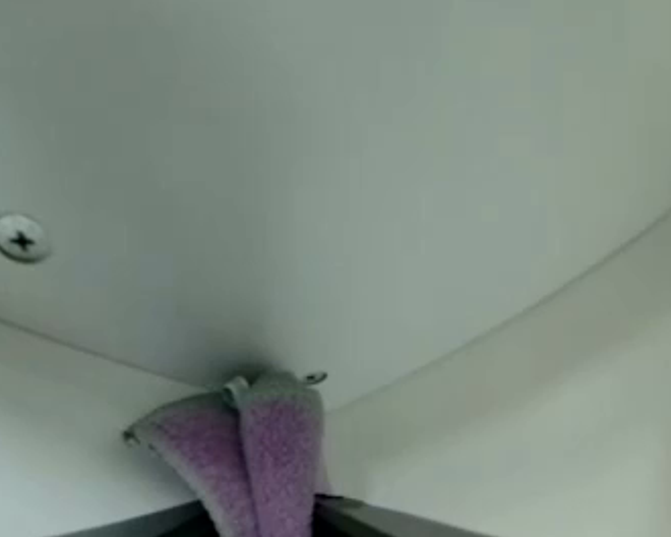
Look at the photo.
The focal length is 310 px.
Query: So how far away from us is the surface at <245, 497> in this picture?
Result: 2.6 inches
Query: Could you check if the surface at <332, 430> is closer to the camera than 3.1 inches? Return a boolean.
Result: false
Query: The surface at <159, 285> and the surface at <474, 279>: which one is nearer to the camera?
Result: the surface at <159, 285>
